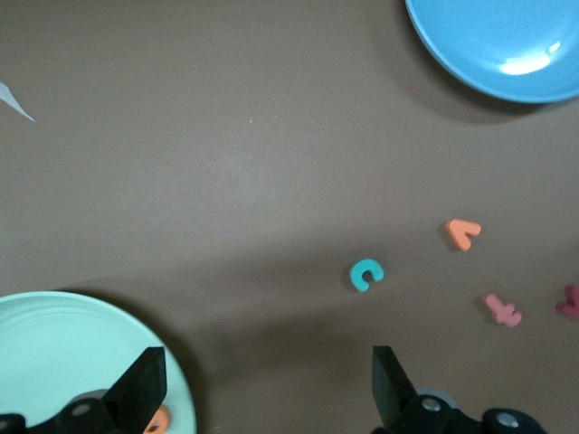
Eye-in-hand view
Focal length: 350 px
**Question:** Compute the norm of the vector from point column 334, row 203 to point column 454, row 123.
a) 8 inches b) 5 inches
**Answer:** b

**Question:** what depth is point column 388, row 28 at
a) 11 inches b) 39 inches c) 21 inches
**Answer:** a

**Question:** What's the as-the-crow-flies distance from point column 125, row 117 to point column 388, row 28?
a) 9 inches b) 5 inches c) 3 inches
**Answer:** a

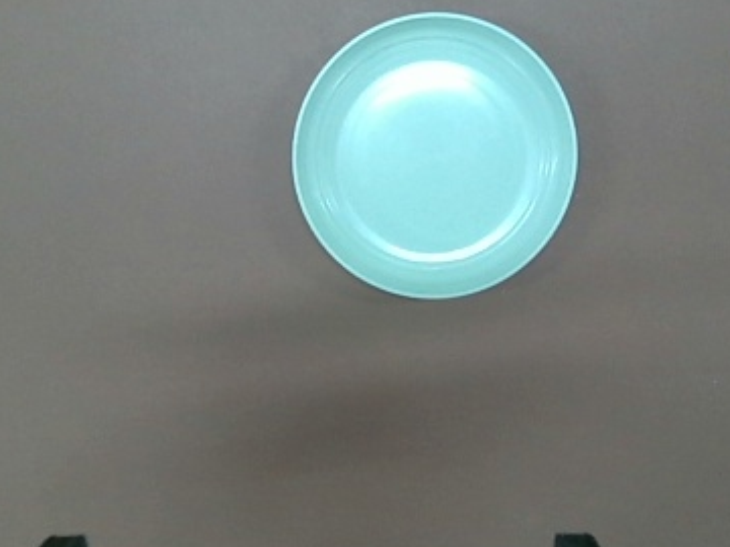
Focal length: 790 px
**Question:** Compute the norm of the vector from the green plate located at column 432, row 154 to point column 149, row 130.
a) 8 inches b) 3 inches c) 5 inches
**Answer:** a

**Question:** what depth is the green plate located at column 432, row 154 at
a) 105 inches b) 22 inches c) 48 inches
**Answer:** b

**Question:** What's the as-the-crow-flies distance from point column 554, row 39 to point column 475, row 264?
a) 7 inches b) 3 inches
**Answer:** a

